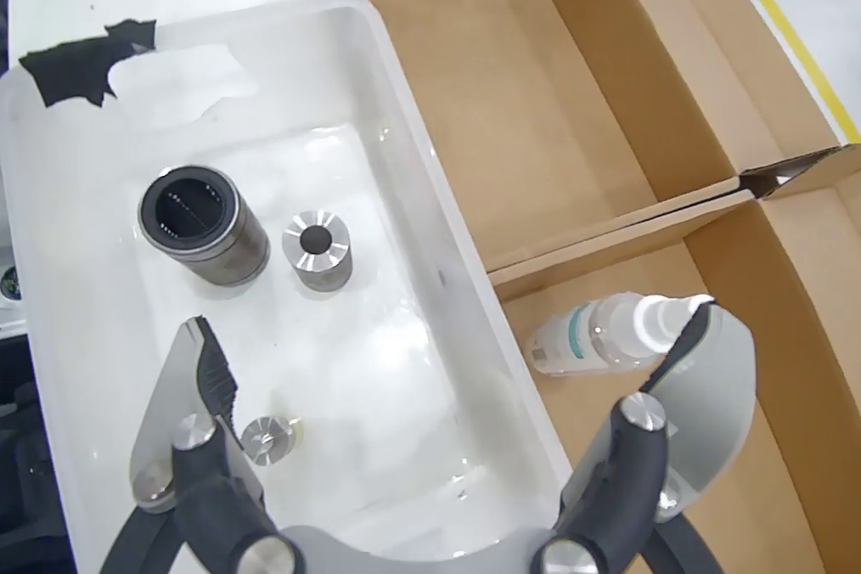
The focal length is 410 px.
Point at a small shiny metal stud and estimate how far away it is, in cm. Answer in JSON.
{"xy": [267, 436], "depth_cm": 20.6}
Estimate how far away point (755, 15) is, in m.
0.404
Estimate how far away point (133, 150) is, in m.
0.256
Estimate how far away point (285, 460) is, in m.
0.249
